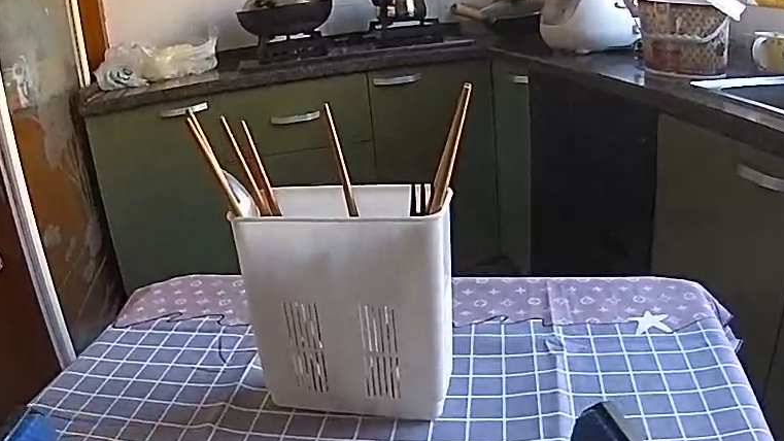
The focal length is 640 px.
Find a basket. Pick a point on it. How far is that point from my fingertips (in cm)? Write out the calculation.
Where the fingertips would meet: at (310, 417), depth ≈ 12.9 cm
Basket: at (348, 299), depth ≈ 41.6 cm
Forward = object depth - fingertip depth = 41.6 - 12.9 = 28.7 cm
Right of the fingertips ≈ 2.7 cm
Down from the fingertips ≈ 0.1 cm
Total distance = √(forward² + right² + down²) = √(28.7² + 2.7² + 0.1²) = 28.8 cm
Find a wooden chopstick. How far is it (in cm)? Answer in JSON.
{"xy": [440, 197], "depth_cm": 41.3}
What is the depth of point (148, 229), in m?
2.010
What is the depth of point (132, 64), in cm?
201.0
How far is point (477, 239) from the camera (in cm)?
214.7
